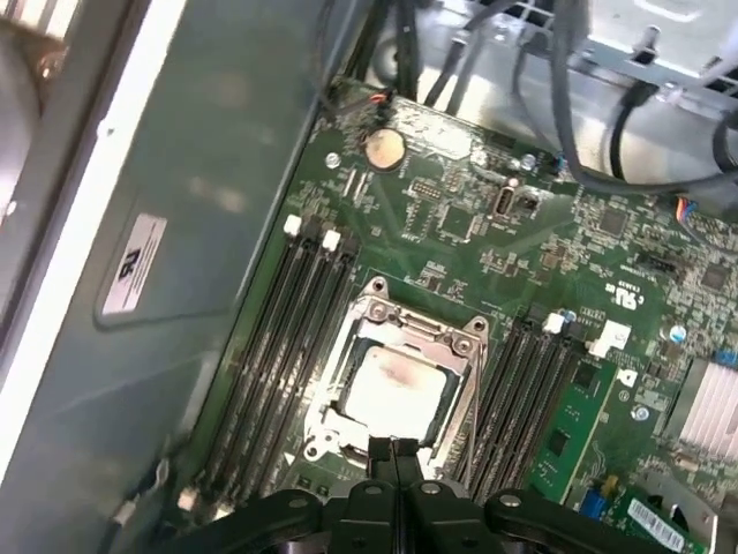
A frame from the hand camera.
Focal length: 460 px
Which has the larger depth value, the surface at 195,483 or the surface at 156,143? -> surface at 195,483
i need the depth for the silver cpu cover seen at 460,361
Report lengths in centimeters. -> 22.9
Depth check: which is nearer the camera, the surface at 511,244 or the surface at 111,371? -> surface at 111,371
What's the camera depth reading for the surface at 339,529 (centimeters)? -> 9.3
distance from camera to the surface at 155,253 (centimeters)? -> 14.0
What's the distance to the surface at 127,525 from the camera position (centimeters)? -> 20.3
